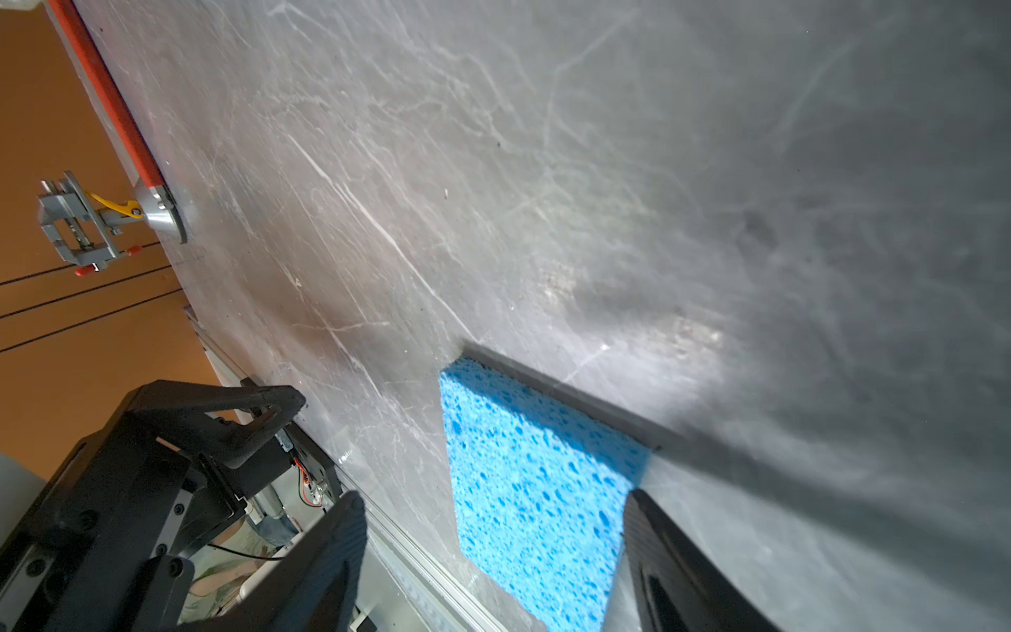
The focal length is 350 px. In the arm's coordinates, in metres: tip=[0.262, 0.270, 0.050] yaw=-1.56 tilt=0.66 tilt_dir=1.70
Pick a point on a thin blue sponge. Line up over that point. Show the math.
Thin blue sponge: pixel (545, 470)
Spot straight below the gripper: (548, 442)
Gap right in the image ≈ 0.000 m
Gap up in the image ≈ -0.013 m
Image right, in the arm's axes = (cos(yaw), sin(yaw)) = (cos(-1.56), sin(-1.56)) = (0.011, -1.000)
Image up, in the arm's axes = (-sin(yaw), cos(yaw)) = (1.000, 0.011)
Move = gap right * image right + gap up * image up = 0.000 * (0.011, -1.000) + (-0.013) * (1.000, 0.011) = (-0.013, 0.000) m
New position = tip + move = (0.262, 0.270) + (-0.013, 0.000) = (0.249, 0.270) m
Distance to move = sqrt((-0.013)^2 + 0.000^2) = 0.013 m
Lined up before the move (within 0.02 m)? 0.013 < 0.02, so yes
